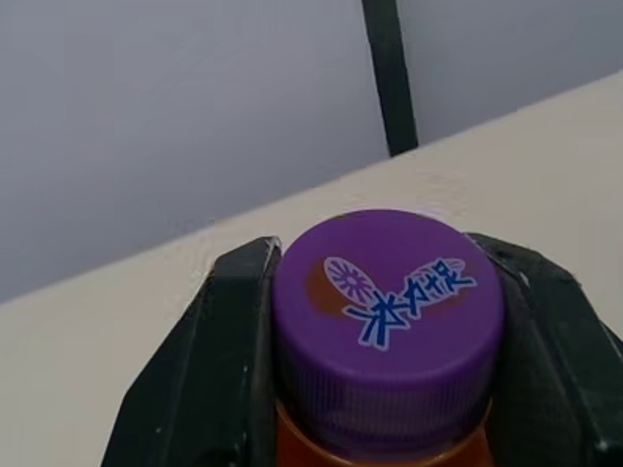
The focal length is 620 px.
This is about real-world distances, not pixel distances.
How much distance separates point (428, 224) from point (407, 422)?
2.7 centimetres

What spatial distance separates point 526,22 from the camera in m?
0.810

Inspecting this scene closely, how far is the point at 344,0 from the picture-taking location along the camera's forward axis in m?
0.692

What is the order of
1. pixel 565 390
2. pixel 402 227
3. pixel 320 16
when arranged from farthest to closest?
pixel 320 16 → pixel 402 227 → pixel 565 390

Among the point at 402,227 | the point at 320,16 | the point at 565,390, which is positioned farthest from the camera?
the point at 320,16

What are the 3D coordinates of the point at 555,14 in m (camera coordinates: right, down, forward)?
(0.330, -0.295, 0.817)

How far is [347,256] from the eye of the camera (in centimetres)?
8.2

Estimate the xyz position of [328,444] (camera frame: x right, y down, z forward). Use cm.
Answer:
(0.2, 2.5, 7.7)

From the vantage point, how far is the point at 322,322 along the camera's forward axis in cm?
7.4

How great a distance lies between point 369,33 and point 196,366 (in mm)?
703

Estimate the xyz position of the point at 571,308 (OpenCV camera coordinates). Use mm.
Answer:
(29, 8, 71)

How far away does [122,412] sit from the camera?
6.4cm

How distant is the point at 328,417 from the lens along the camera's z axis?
7.4cm

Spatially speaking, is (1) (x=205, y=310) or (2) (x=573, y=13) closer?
(1) (x=205, y=310)

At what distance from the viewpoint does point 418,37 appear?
2.549 feet

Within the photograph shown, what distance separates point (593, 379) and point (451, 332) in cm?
1.6

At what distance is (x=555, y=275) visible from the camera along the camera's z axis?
76mm

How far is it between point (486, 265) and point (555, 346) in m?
0.016

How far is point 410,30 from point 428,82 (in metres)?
0.078

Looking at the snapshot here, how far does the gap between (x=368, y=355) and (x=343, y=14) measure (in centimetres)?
68.4

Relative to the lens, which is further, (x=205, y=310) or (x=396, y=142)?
(x=396, y=142)

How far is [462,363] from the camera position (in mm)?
70

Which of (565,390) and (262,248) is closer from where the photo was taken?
(565,390)
